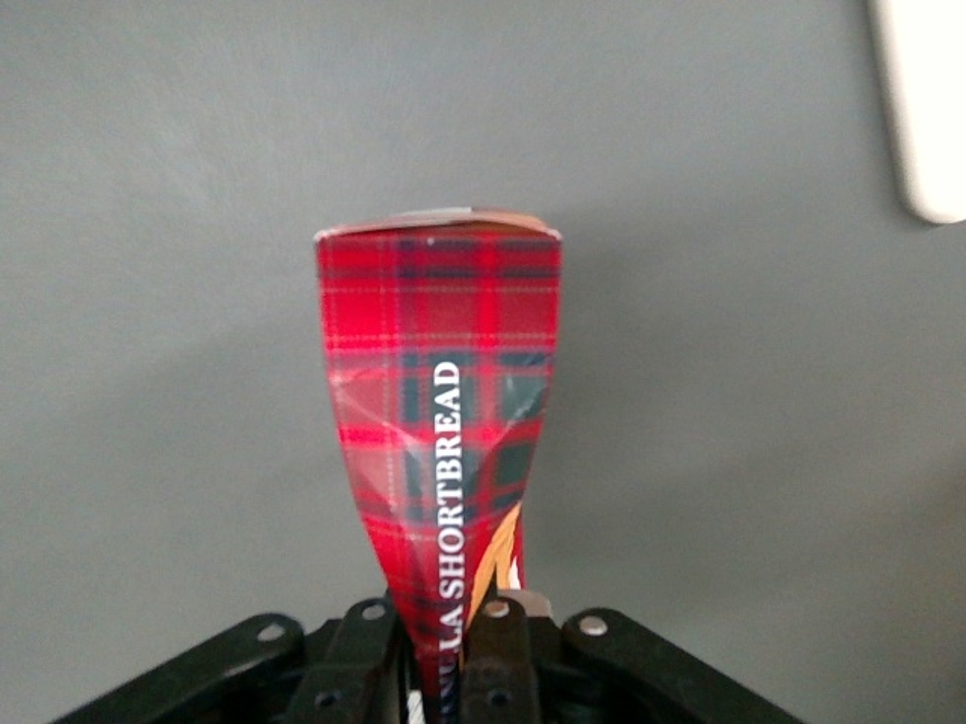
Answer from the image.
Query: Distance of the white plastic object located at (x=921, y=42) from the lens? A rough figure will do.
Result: 33 cm
